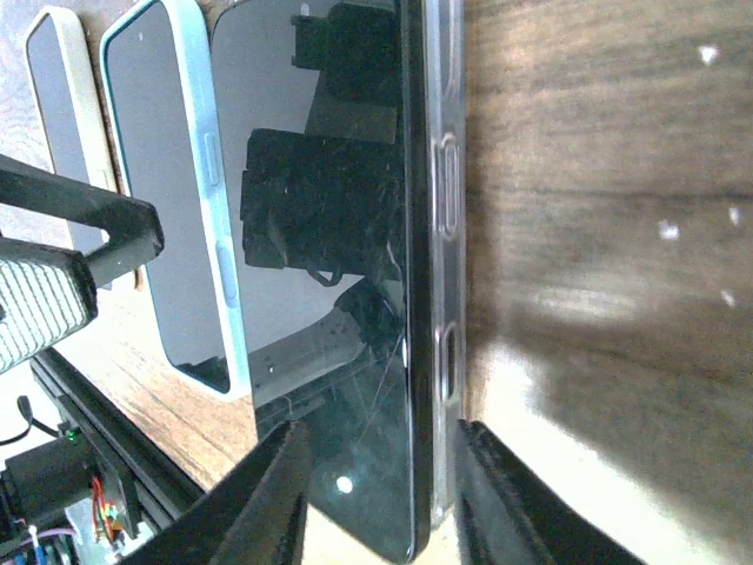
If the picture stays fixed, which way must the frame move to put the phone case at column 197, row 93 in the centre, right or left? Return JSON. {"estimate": "left"}
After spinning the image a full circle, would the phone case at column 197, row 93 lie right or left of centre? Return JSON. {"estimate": "left"}
